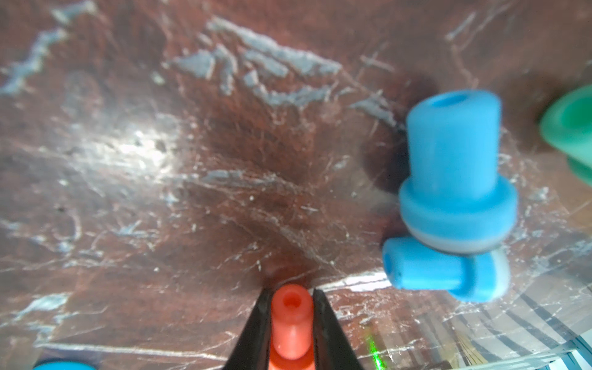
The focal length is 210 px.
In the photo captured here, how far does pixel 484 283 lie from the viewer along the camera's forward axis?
0.069m

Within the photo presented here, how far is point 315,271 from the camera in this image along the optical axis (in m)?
0.092

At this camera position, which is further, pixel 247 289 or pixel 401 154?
pixel 247 289

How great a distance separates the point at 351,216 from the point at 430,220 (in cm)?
2.7

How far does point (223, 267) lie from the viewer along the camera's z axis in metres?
0.081

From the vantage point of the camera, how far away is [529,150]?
7.4 centimetres

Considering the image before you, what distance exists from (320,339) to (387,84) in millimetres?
76

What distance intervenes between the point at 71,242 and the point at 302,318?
3.10 inches

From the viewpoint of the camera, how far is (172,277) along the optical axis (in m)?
0.079

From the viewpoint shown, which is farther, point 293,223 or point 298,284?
point 298,284

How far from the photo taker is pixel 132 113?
1.86 inches

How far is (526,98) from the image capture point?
6.2 centimetres

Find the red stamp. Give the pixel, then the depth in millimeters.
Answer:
[290, 323], 77 millimeters

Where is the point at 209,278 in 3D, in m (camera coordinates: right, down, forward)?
(-0.033, 0.036, 0.083)

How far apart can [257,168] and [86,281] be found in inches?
2.89

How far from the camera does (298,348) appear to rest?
0.080 m

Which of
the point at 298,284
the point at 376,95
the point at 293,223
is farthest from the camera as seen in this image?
the point at 298,284

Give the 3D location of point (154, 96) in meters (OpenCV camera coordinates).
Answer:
(-0.030, -0.018, 0.046)
